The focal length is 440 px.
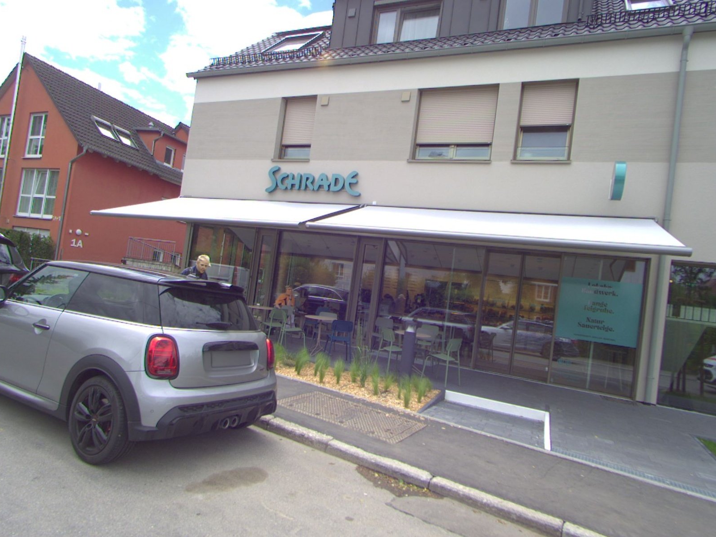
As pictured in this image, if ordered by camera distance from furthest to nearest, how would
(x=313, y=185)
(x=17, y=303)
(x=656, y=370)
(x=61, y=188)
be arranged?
(x=61, y=188) > (x=313, y=185) > (x=656, y=370) > (x=17, y=303)

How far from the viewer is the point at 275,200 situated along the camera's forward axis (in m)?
12.0

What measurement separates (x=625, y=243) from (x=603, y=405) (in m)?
2.93

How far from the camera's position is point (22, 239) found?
18424mm

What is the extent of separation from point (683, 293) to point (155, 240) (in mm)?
20398

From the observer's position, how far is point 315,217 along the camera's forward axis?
353 inches

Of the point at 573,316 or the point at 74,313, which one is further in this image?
the point at 573,316

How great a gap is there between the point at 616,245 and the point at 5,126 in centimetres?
2746

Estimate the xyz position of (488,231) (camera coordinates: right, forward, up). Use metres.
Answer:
(2.26, 7.66, 0.62)

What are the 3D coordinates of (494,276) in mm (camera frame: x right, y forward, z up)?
(4088, 13299, -247)

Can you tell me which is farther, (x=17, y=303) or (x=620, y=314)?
(x=620, y=314)

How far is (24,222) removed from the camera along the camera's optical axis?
2059 centimetres

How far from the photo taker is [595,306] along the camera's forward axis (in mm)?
8917

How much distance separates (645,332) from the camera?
27.6 ft

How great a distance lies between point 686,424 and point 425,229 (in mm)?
5034

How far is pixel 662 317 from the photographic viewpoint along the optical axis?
8.29 metres

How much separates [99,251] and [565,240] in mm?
20915

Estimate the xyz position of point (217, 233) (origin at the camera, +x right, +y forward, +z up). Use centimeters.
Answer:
(-434, 1363, 103)

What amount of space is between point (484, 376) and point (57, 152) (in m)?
20.9

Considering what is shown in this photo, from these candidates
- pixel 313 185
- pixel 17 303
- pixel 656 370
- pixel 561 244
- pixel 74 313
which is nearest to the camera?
pixel 74 313

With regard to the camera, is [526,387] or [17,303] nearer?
[17,303]

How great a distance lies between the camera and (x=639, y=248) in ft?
19.8

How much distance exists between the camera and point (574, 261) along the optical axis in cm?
1089
